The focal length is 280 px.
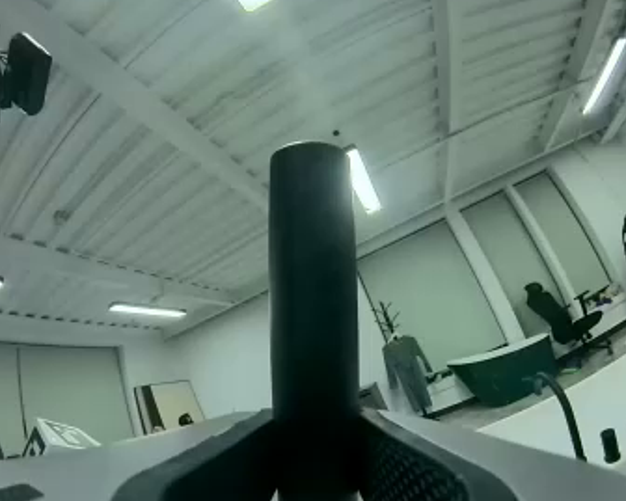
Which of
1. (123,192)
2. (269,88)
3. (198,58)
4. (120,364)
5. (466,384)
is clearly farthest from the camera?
(120,364)

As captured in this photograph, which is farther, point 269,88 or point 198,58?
point 269,88

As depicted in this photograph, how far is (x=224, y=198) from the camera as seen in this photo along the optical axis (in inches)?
99.79

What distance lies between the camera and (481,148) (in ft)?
10.226

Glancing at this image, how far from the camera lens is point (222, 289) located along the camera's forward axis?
4.304 meters

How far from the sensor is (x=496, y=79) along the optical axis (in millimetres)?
2146

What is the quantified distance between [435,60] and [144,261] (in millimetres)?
3394

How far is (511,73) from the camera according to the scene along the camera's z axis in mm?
2105

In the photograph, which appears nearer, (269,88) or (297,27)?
(297,27)

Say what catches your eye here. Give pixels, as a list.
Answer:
- black handle [313,408]

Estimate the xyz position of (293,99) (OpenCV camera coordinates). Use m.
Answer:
(-0.142, -1.064, 1.868)

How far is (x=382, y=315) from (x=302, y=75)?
3.094m

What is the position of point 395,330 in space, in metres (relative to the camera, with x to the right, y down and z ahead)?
(1.144, 1.101, 3.670)

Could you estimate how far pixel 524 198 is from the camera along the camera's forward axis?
11.483 ft

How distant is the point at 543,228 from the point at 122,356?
22.402 feet

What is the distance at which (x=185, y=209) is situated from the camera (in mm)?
2460

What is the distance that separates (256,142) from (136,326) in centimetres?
415.9

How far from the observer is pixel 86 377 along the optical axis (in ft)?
11.084
